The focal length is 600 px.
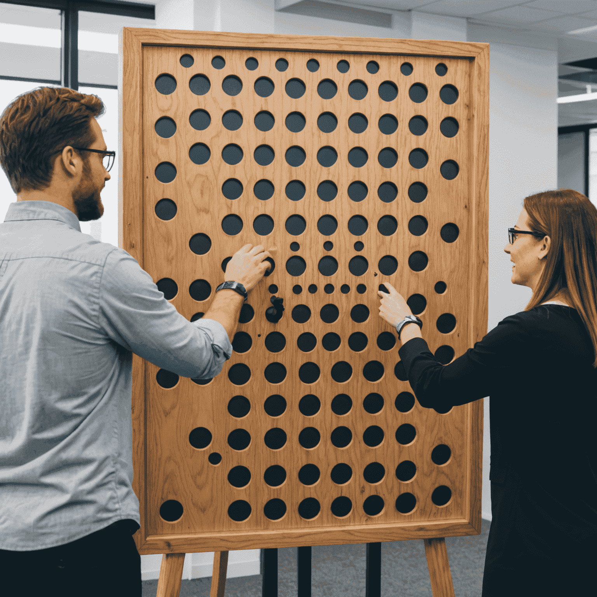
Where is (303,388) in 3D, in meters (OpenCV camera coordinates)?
(0.01, 0.24, 1.64)

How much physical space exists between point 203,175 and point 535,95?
3603mm

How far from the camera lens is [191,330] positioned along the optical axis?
1.19 metres

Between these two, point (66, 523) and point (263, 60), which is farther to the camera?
point (263, 60)

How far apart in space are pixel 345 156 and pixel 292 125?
0.55ft

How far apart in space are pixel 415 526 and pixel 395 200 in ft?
2.95

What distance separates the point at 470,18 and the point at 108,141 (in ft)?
8.40

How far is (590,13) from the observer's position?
3.95 m

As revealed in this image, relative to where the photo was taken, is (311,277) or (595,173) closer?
(311,277)

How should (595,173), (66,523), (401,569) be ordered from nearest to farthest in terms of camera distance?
1. (66,523)
2. (401,569)
3. (595,173)

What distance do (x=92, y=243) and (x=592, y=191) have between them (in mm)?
7015

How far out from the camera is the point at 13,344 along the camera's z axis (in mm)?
1071

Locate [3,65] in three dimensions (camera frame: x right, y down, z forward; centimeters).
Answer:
(-157, -124, 321)

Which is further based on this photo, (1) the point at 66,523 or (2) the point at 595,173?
(2) the point at 595,173

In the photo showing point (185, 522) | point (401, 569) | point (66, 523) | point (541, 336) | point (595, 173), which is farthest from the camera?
point (595, 173)

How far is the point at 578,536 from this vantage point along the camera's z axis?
129cm

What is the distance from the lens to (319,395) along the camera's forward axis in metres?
1.65

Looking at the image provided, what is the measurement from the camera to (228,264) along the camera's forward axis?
5.14 ft

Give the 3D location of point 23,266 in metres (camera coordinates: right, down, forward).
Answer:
(-0.49, -0.06, 1.07)

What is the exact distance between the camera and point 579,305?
1337mm

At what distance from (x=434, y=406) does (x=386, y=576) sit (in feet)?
7.37

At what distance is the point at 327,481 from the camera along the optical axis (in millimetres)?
1641

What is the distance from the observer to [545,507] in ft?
4.31
